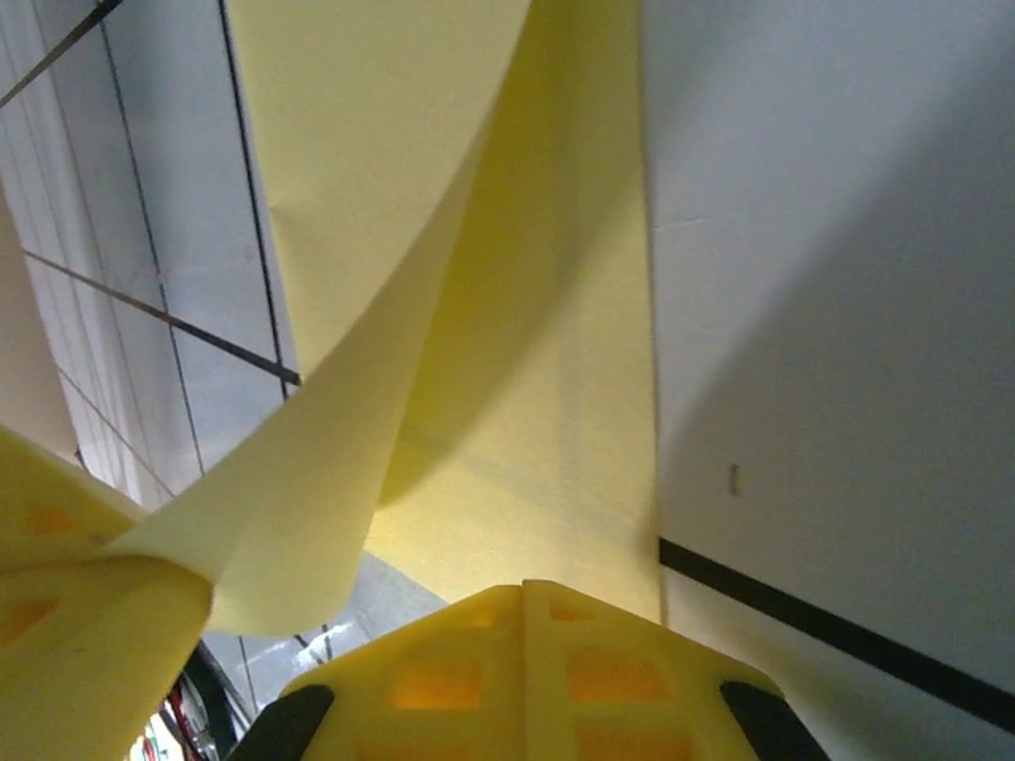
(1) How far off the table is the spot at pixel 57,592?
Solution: ~59 millimetres
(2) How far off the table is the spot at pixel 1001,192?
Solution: ~0 millimetres
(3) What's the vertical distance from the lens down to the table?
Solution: ~60 millimetres
